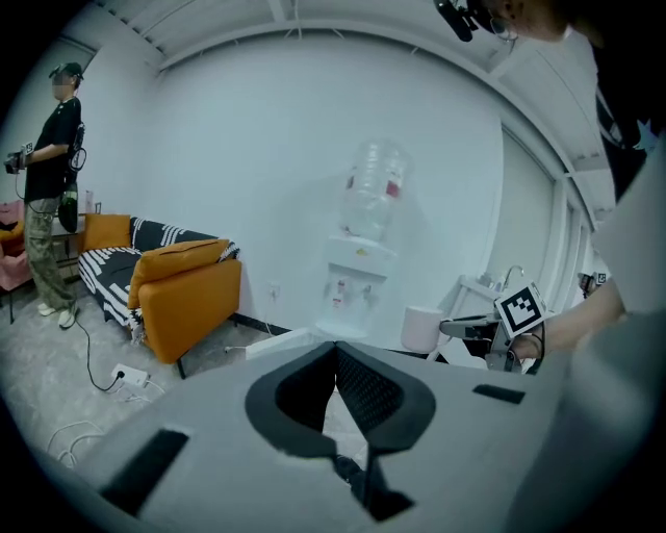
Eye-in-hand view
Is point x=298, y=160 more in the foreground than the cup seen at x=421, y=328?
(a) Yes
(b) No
b
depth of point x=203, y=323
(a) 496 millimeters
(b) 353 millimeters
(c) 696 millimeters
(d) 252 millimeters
c
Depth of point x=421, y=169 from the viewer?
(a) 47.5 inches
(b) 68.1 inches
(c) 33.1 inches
c
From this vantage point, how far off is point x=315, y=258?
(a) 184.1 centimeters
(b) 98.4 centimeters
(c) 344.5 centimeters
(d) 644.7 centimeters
b
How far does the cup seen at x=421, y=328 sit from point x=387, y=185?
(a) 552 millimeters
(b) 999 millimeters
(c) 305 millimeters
a
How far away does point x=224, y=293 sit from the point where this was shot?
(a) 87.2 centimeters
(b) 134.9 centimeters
a
